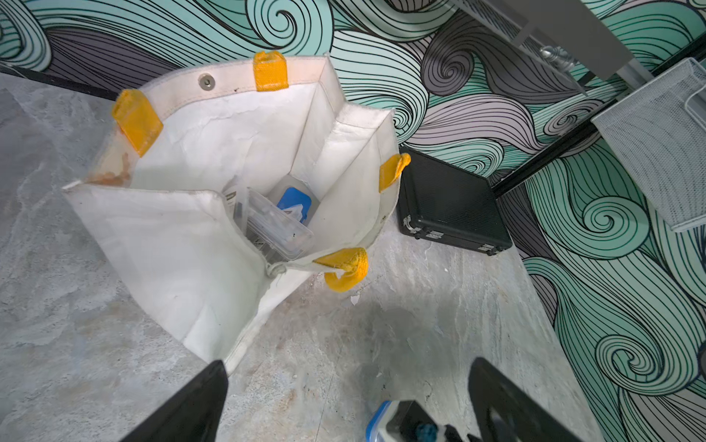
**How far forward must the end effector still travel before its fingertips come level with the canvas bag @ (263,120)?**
About 0.273 meters.

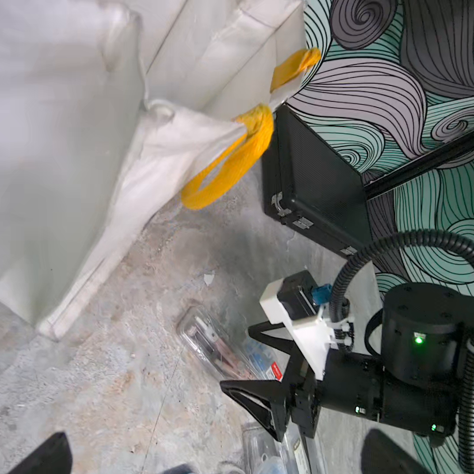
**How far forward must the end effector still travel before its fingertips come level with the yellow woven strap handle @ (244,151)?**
About 0.121 meters.

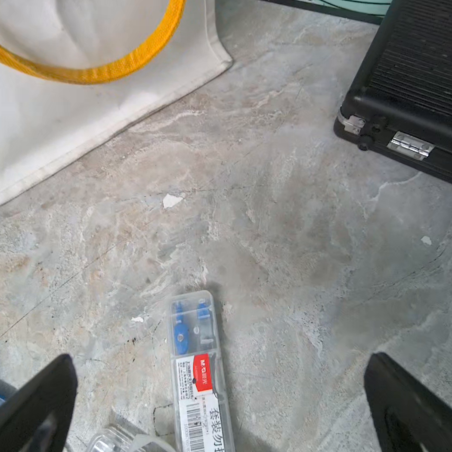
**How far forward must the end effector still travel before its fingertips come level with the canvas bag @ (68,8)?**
About 0.208 meters.

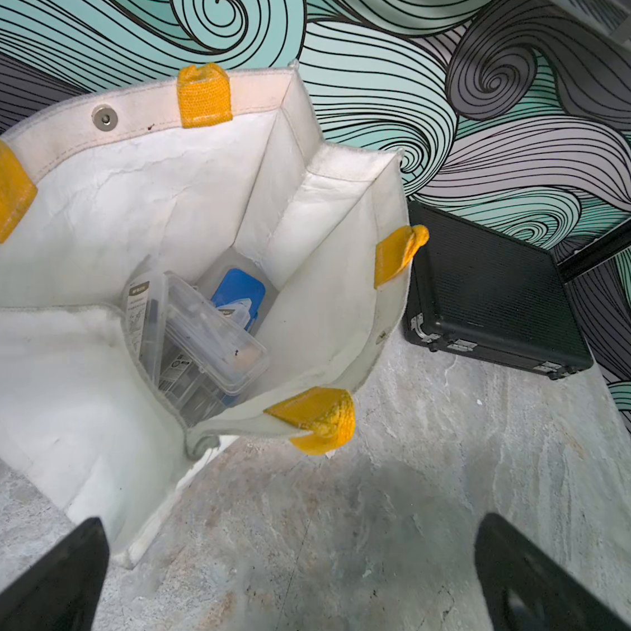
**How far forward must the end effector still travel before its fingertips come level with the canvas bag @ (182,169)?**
About 0.247 meters.

